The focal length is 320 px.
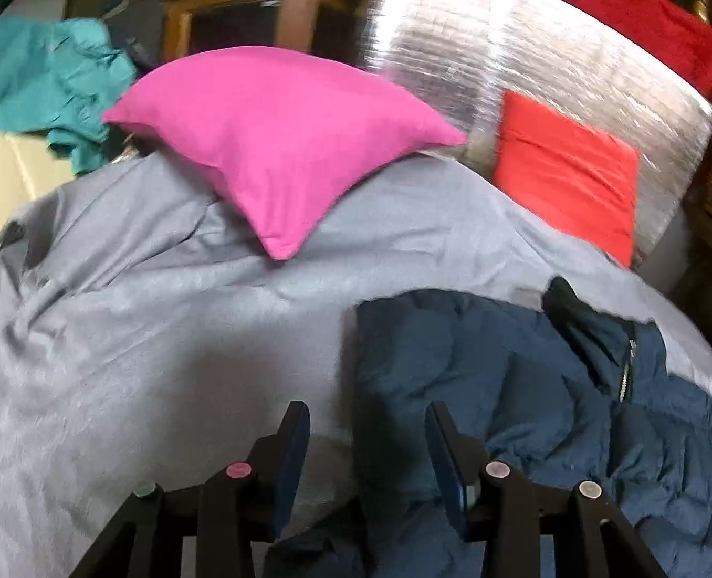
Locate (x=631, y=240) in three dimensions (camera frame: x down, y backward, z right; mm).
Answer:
(-145, -571, 667)

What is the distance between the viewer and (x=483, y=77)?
64.7 centimetres

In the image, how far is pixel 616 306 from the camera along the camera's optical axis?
1.206 feet

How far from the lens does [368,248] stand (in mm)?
360

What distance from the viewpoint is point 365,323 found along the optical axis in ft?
0.722

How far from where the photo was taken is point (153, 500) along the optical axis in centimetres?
5.6

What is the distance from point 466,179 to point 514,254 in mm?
137

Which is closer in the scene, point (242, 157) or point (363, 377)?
point (363, 377)

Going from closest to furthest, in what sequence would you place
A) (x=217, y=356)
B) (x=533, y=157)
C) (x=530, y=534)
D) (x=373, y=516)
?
(x=530, y=534) < (x=373, y=516) < (x=217, y=356) < (x=533, y=157)

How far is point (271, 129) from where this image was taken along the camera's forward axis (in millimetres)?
262

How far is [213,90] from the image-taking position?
0.268 m

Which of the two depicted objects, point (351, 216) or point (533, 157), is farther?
point (533, 157)

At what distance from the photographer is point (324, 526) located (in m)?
0.127

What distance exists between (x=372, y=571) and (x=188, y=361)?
17.9cm

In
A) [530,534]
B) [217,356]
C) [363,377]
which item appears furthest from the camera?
[217,356]

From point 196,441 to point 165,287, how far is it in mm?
157

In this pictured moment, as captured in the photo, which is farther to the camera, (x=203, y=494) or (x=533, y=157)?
(x=533, y=157)

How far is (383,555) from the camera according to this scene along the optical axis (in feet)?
0.345

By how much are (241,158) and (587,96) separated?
853 mm

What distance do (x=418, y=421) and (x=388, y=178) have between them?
33.5 cm

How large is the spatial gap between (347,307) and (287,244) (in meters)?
0.075

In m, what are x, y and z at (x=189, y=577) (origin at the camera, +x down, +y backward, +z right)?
(0.142, -0.097, -0.088)

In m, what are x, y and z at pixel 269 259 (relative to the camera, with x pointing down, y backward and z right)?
(-0.030, -0.311, -0.085)
